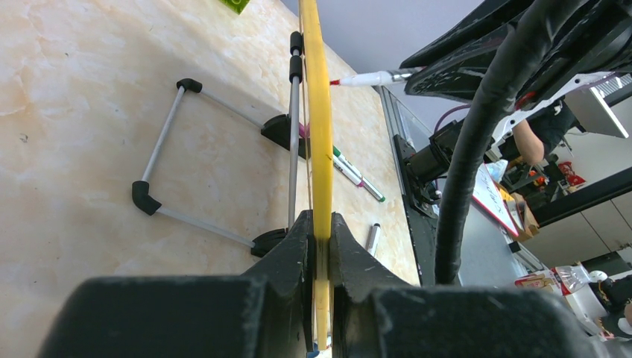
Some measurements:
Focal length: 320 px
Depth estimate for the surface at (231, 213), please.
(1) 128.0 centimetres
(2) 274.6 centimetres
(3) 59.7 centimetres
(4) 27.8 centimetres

4

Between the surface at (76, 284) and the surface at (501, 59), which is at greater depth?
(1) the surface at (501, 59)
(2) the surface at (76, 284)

2

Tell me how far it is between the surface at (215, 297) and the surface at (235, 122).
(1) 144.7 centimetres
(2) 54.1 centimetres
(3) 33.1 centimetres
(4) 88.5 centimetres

3

